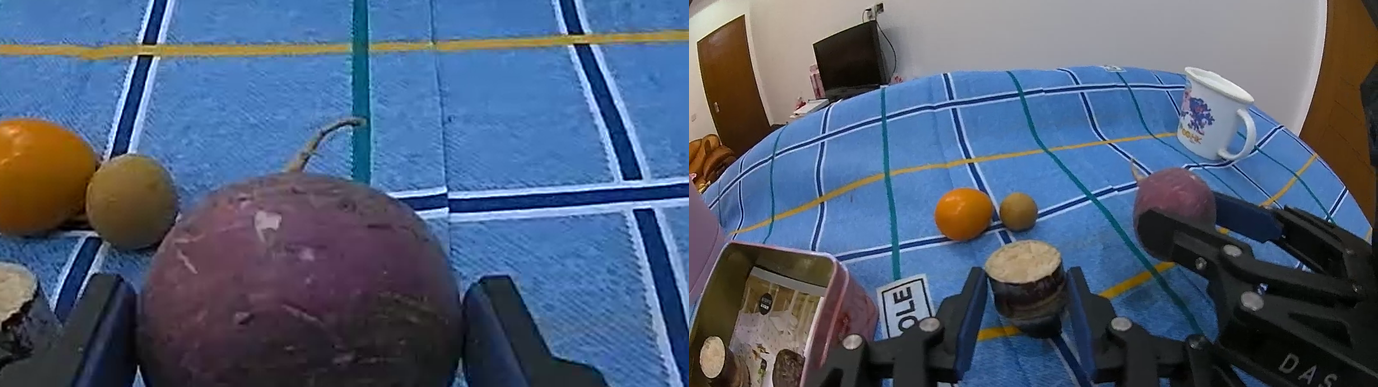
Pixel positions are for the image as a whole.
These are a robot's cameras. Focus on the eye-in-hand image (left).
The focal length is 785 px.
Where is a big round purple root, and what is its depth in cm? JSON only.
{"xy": [300, 317], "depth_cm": 10.0}
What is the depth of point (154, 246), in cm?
21.3
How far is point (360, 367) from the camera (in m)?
0.101
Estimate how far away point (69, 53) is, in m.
0.291
